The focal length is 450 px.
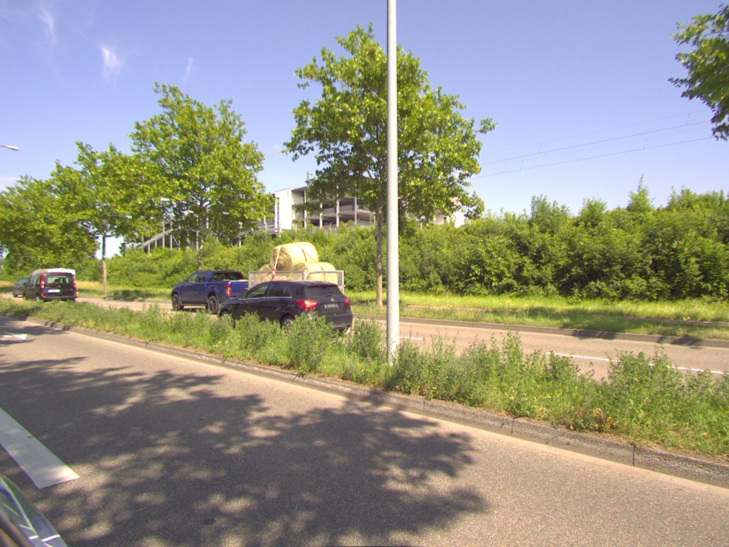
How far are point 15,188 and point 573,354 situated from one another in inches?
2277

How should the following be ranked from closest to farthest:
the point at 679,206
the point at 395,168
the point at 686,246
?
the point at 395,168
the point at 686,246
the point at 679,206

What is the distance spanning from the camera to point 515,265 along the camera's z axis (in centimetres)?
2699

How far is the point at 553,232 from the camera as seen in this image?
28.8 m

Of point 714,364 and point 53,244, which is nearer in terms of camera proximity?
point 714,364

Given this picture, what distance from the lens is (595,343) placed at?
1010 cm

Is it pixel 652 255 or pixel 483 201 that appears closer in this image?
pixel 483 201

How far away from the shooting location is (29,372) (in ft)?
24.0

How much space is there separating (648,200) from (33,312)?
3150cm

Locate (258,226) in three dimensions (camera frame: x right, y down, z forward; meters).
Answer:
(-6.71, -2.90, 29.04)

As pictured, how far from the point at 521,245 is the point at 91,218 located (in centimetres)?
3323

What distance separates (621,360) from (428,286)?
2177cm

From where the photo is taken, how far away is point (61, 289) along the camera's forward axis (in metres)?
24.3

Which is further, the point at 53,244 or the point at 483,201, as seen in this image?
the point at 53,244

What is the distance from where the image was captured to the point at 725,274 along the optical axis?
62.9 ft

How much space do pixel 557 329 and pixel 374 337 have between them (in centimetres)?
663

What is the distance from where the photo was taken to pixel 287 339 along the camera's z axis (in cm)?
793

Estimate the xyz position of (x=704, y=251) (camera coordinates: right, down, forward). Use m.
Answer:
(15.11, -0.96, 19.86)

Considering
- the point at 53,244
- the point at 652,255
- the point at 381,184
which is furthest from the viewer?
the point at 53,244

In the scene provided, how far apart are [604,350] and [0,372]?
35.4ft

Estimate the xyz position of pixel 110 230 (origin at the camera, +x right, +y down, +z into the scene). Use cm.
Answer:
(-2071, -339, 3765)

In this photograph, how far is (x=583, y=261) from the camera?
23534mm

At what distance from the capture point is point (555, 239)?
26.2 meters
